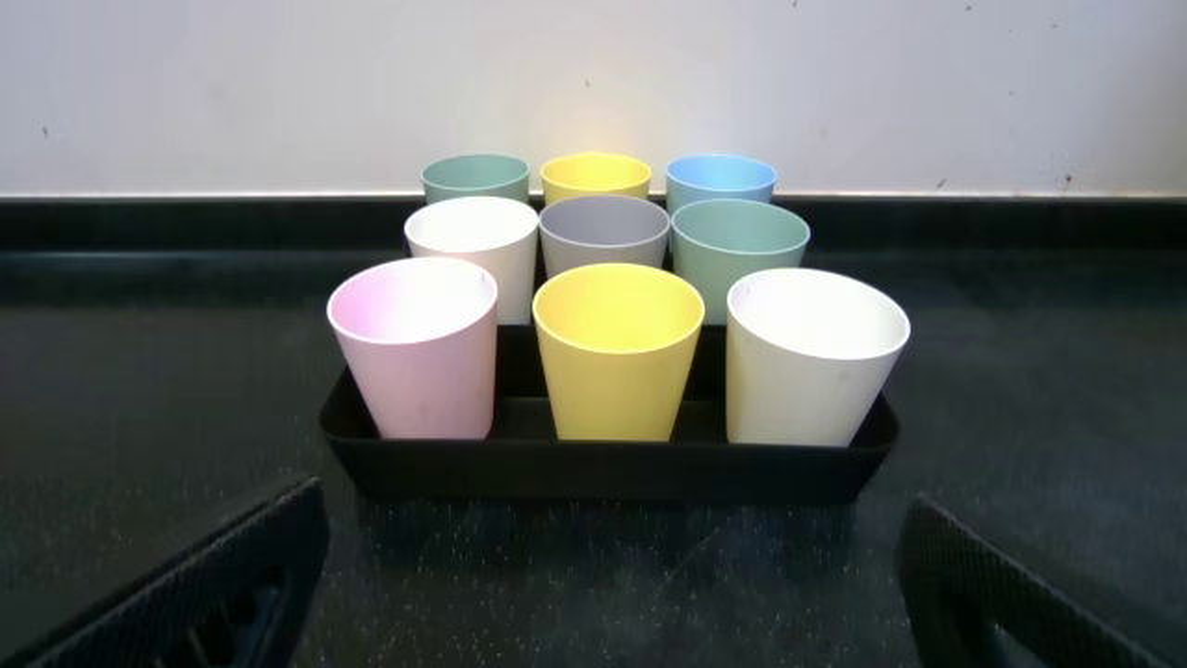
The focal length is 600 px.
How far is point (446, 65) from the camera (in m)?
0.45
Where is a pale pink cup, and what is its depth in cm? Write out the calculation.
Pixel: (410, 312)
Opposite edges: (411, 258), (411, 436)
Apparent size = 436 − 258 = 178 px
Real size ≈ 8.6 cm
Distance = focal length × real size ÷ apparent size = 600 × 8.6 ÷ 178 = 29.0 cm
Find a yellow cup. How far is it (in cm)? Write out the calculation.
Pixel: (620, 312)
Opposite edges: (615, 438), (619, 263)
Apparent size = √((619 − 615)² + (438 − 263)²) = 175 px
Real size ≈ 8.8 cm
Distance = focal length × real size ÷ apparent size = 600 × 8.8 ÷ 175 = 30.2 cm
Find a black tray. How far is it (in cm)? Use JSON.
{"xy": [522, 464], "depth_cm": 27.5}
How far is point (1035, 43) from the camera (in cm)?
43.0
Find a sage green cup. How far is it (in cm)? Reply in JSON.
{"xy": [765, 234], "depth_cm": 37.8}
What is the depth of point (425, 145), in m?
0.49
